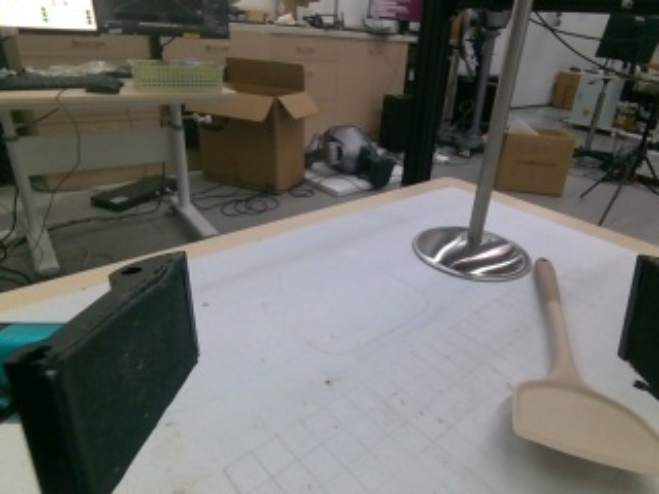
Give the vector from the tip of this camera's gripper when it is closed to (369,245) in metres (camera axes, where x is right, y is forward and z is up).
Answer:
(0.034, 0.454, 0.009)

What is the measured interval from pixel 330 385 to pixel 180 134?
1.831 metres

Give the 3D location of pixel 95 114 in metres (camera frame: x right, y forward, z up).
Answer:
(-0.969, 1.929, 0.554)

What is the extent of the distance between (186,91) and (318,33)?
167.0 centimetres

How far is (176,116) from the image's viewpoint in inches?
75.39

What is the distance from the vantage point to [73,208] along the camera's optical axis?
2215mm

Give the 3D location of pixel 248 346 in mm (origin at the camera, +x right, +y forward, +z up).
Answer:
(-68, 386, -85)

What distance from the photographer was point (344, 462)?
0.942 feet

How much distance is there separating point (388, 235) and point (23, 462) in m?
0.437

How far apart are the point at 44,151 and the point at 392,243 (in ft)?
5.504

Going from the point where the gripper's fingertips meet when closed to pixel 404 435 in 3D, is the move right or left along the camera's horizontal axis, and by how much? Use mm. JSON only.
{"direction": "right", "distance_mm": 34}

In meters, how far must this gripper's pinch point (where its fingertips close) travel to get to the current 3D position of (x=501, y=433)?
0.255

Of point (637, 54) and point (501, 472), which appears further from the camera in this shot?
point (637, 54)

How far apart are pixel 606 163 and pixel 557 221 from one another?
3393 millimetres

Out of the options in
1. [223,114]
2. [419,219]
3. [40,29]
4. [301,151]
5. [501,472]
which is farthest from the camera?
[301,151]

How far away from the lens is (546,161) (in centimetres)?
262.6

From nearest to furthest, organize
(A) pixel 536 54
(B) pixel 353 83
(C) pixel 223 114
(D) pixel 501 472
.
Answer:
(D) pixel 501 472 < (C) pixel 223 114 < (B) pixel 353 83 < (A) pixel 536 54

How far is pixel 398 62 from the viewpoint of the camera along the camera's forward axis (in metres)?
3.435

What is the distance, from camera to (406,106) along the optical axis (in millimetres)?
3212

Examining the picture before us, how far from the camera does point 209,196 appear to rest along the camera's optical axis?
7.891 feet

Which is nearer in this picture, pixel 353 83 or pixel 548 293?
pixel 548 293

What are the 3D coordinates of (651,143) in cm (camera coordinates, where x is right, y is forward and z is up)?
(256.3, 334.8, 82.9)

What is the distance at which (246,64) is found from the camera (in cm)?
253.4

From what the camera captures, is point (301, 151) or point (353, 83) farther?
point (353, 83)

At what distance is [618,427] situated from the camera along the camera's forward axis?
300mm

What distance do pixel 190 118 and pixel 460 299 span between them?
90.07 inches

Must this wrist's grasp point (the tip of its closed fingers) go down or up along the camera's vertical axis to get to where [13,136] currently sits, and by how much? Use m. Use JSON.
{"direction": "up", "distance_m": 0.398}
